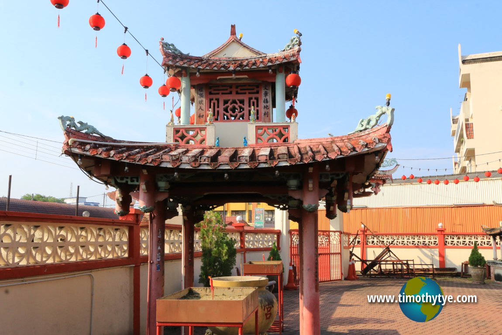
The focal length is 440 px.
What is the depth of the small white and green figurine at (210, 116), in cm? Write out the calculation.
Endpoints: (210, 108), (210, 124)
Real span ≈ 31.4 cm
Span in pixels = 124 - 108 = 16 px
Distance from the camera = focal length × real span / span in pixels = 440 × 31.4 / 16 = 863.5 cm
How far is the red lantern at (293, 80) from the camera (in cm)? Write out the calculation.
Endpoints: (285, 80), (301, 80)
Real span ≈ 34.2 cm
Span in pixels = 301 - 285 = 16 px
Distance from the camera = focal length × real span / span in pixels = 440 × 34.2 / 16 = 940.5 cm
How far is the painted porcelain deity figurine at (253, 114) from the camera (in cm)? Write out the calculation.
Endpoints: (252, 105), (252, 122)
Real span ≈ 33.7 cm
Span in pixels = 122 - 105 = 17 px
Distance from the camera = focal length × real span / span in pixels = 440 × 33.7 / 17 = 872.2 cm
